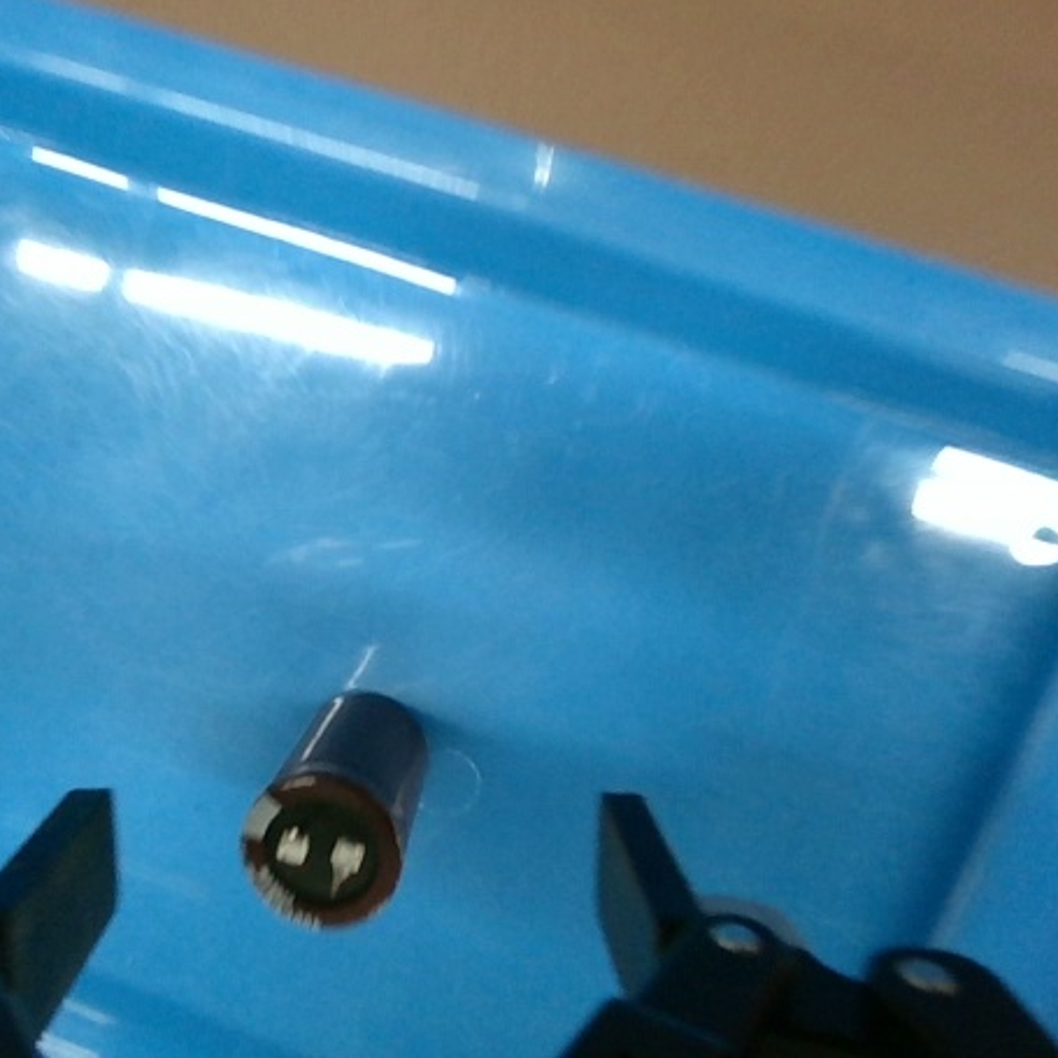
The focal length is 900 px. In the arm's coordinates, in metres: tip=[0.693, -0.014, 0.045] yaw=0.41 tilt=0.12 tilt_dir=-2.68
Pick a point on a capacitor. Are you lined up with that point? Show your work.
Capacitor: at (336, 805)
Where the gripper would land: (355, 850)
Gap right in the picture ≈ -0.003 m
Gap up in the picture ≈ 0.010 m
Picture right, in the arm's axes = (cos(yaw), sin(yaw)) = (cos(0.41), sin(0.41)) = (0.917, 0.399)
Picture up, in the arm's axes = (-sin(yaw), cos(yaw)) = (-0.399, 0.917)
Move = gap right · picture right + gap up · picture up = -0.003 · (0.917, 0.399) + 0.010 · (-0.399, 0.917) = (-0.007, 0.008) m
Goal = tip + move = (0.693, -0.014) + (-0.007, 0.008) = (0.686, -0.006) m
Length of the move = √((-0.007)² + 0.008²) = 0.011 m
Lined up (within 0.02 m)? 0.011 < 0.02, so yes
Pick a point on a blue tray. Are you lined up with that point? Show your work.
Blue tray: at (126, 524)
Where the gripper would land: (355, 850)
Gap right in the picture ≈ -0.061 m
Gap up in the picture ≈ 0.056 m
Picture right, in the arm's axes = (cos(yaw), sin(yaw)) = (cos(0.41), sin(0.41)) = (0.917, 0.399)
Picture up, in the arm's axes = (-sin(yaw), cos(yaw)) = (-0.399, 0.917)
Move = gap right · picture right + gap up · picture up = -0.061 · (0.917, 0.399) + 0.056 · (-0.399, 0.917) = (-0.078, 0.027) m
Goal = tip + move = (0.693, -0.014) + (-0.078, 0.027) = (0.615, 0.013) m
Length of the move = √((-0.078)² + 0.027²) = 0.083 m
Lined up (within 0.02 m)? 0.083 ≥ 0.02, so no
